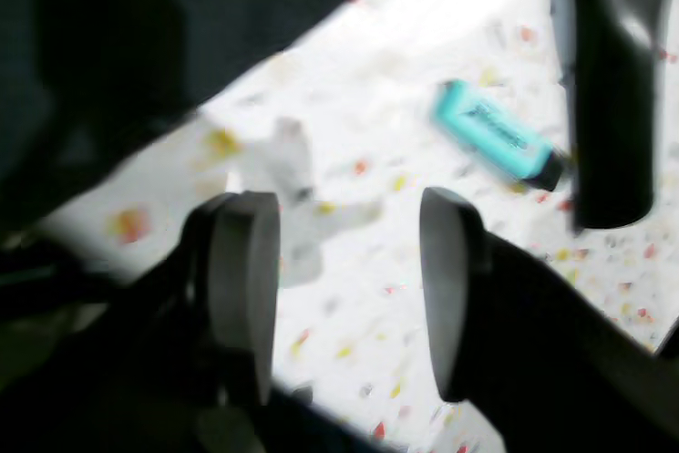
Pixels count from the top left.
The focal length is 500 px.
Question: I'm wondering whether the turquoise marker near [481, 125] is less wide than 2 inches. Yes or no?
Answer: yes

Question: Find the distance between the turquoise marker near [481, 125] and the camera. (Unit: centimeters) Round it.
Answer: 25 centimeters

